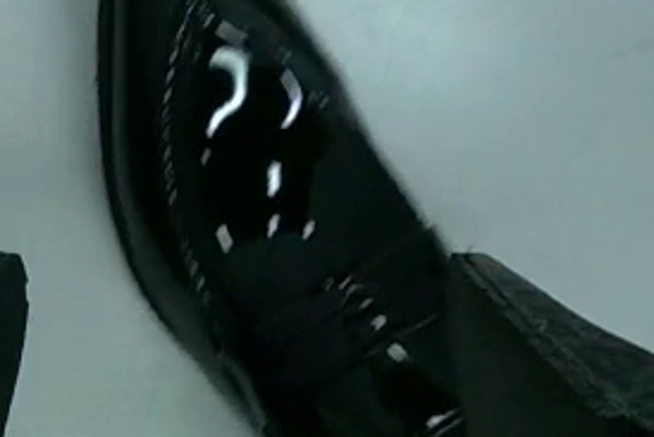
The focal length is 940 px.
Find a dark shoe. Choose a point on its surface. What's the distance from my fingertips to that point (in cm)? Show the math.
Where the fingertips would meet: at (232, 272), depth ≈ 14.9 cm
Dark shoe: at (280, 251), depth ≈ 30.8 cm
Forward = object depth − fingertip depth = 30.8 − 14.9 = 15.9 cm
Right of the fingertips ≈ 0.9 cm
Down from the fingertips ≈ 1.0 cm
Distance = √(forward² + right² + down²) = √(15.9² + 0.9² + 1.0²) = 16.0 cm
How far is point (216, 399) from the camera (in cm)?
36.7
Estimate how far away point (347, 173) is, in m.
0.313
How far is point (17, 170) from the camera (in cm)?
33.2
